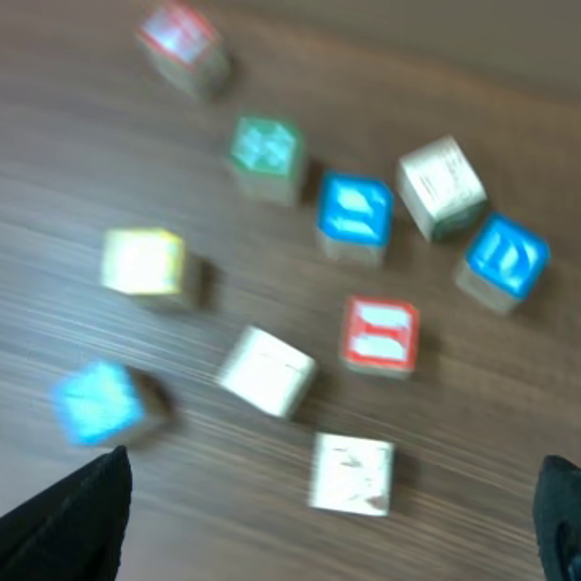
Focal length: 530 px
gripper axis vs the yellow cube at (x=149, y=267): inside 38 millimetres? No.
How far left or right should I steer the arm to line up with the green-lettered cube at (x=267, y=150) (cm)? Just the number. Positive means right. -3.5
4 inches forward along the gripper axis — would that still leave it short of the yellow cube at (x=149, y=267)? Yes.
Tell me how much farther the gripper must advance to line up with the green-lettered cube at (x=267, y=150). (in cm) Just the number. 20.0
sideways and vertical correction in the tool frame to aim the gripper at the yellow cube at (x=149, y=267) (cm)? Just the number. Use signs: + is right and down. [-9.0, 2.5]
